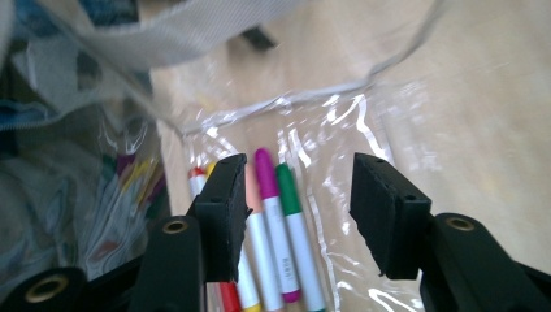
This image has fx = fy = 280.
1. I'd like the distance from the camera to the point at (463, 211). (in cm)
About 26.7 centimeters
2. What's the distance from my viewpoint to the point at (51, 241)? (in cm)
About 24.9 centimeters
3. How far does the camera sit from the point at (189, 141)? (in cm)
About 27.2 centimeters
4. Find the depth of the point at (342, 268). (in cm)
About 25.2 centimeters
5. Is the point at (424, 258) or the point at (306, 60) the nearer one?
The point at (424, 258)
6. Along the viewing direction, how far away is the point at (477, 274)? (in cm)
About 5.2 centimeters
